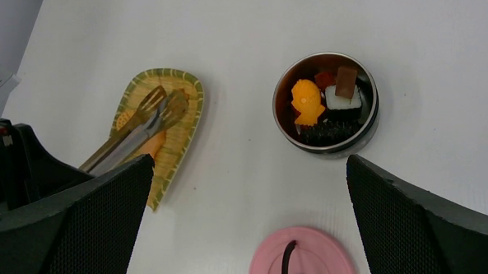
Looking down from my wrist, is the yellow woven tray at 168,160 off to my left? yep
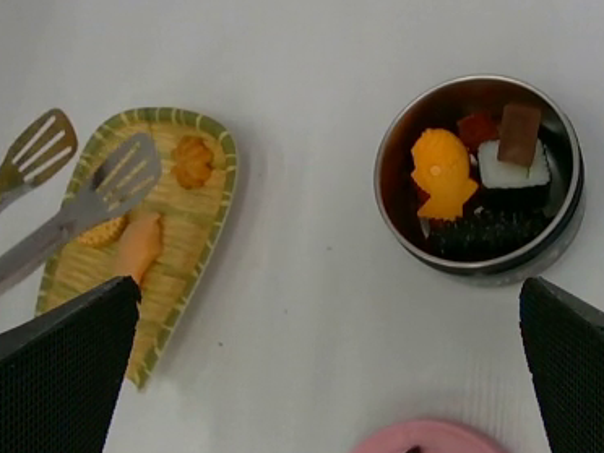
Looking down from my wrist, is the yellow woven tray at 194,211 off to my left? yep
